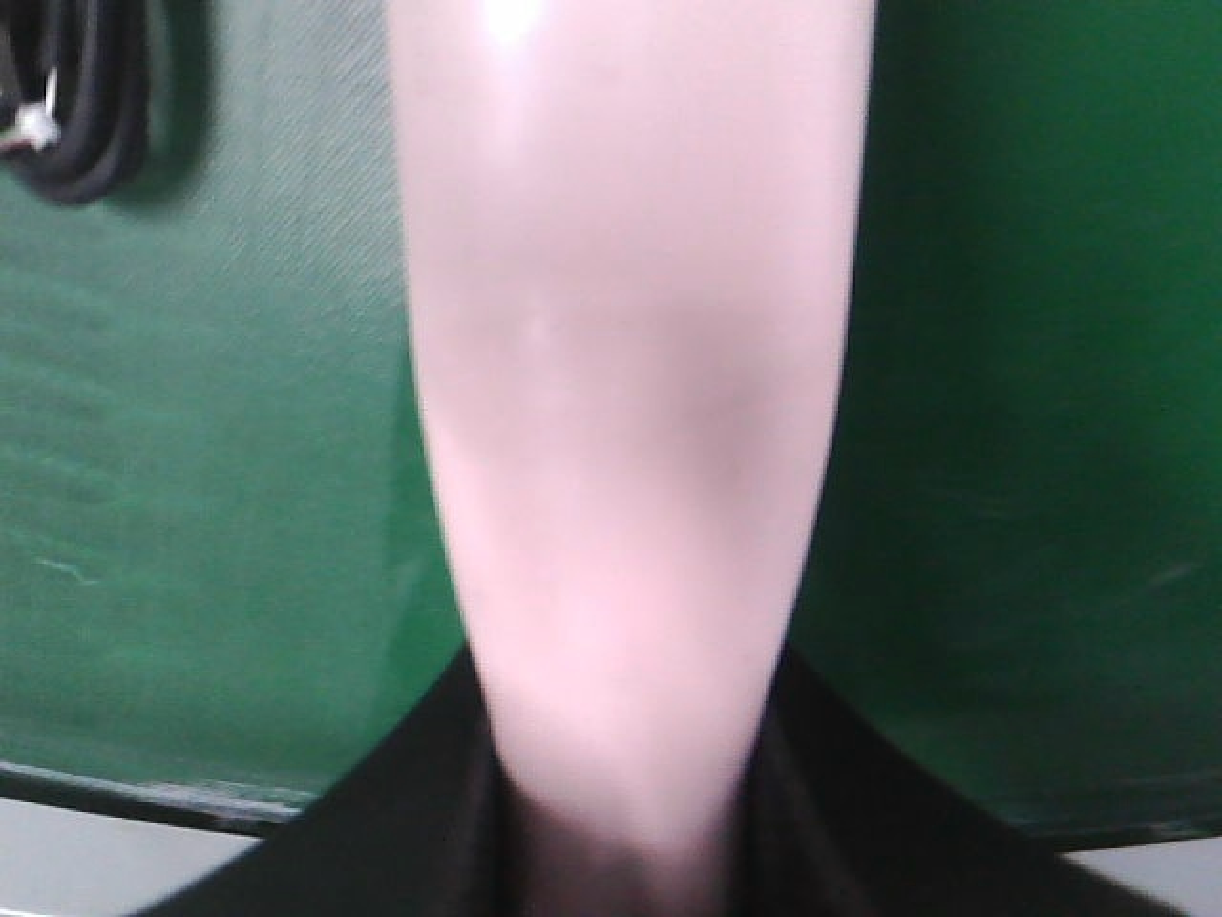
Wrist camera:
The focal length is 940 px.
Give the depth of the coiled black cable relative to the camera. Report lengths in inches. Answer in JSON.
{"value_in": 6.2}
